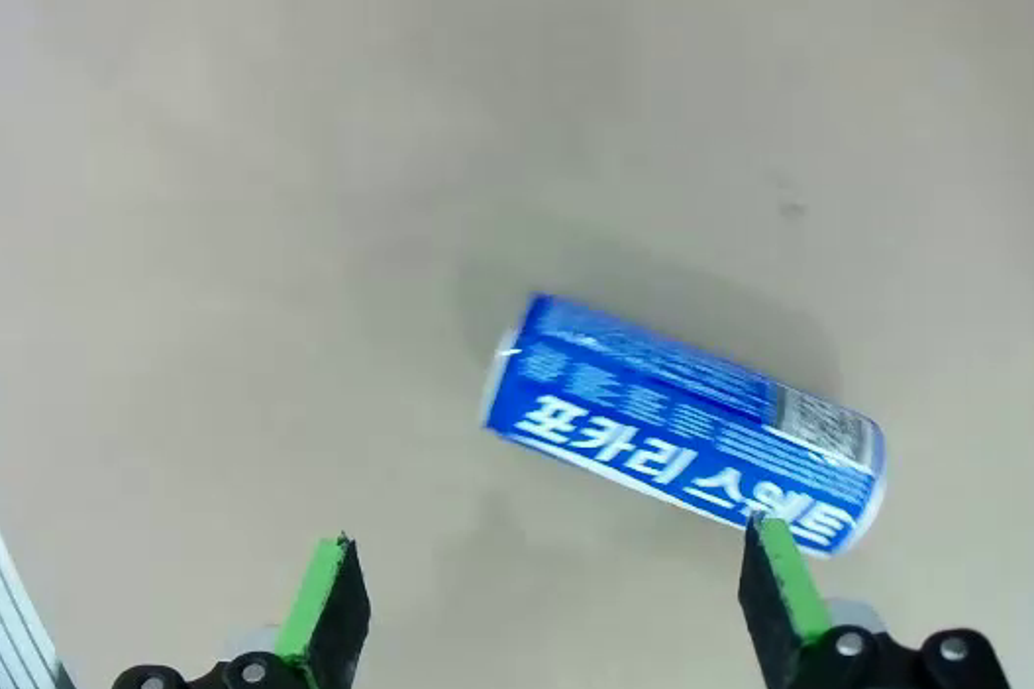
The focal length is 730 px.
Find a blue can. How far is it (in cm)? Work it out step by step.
Position in the image: (636, 407)
Endpoints: (659, 499), (716, 357)
Size in the image = sqrt((716 - 659)^2 + (499 - 357)^2) = 153 px
Real size ≈ 4.9 cm
Depth = focal length * real size / size in the image = 730 * 4.9 / 153 = 23.4 cm
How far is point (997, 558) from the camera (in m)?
0.254
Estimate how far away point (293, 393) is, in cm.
27.7
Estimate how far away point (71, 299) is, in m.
0.286
